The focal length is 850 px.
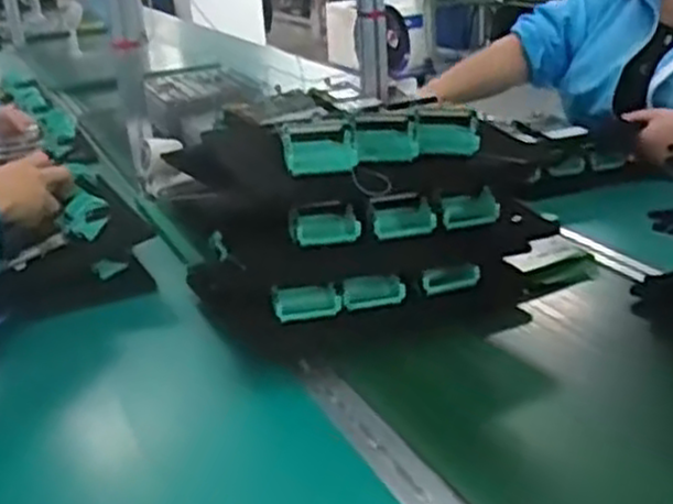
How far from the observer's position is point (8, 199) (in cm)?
102.9

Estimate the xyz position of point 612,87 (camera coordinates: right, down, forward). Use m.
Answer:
(0.505, -0.301, 1.543)

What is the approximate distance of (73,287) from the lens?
113.7cm

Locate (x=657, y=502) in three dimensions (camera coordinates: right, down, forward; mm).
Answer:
(283, 221, 744)

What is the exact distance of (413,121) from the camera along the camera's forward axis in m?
0.946

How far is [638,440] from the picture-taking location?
0.818 meters

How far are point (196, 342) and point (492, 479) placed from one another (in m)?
0.401

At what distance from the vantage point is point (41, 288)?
1127 mm

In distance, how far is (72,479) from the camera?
765 millimetres

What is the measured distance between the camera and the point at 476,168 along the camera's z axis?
1.004 metres

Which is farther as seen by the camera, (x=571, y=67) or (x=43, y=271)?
(x=571, y=67)

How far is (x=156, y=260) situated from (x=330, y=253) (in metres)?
0.298

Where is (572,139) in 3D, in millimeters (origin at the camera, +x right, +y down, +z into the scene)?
(392, -188, 1405)

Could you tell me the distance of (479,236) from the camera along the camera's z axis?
3.329 feet

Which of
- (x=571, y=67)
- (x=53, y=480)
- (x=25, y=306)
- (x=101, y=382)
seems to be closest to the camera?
(x=53, y=480)

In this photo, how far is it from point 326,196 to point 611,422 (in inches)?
15.15

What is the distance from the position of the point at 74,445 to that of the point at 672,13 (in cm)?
126.3

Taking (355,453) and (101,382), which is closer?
(355,453)

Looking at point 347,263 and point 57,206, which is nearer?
point 347,263

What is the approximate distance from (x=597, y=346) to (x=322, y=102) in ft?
1.988

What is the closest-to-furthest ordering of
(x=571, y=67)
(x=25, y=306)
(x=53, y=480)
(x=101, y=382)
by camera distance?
(x=53, y=480) → (x=101, y=382) → (x=25, y=306) → (x=571, y=67)

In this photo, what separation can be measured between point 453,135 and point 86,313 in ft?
1.730

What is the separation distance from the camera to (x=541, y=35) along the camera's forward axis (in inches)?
64.57
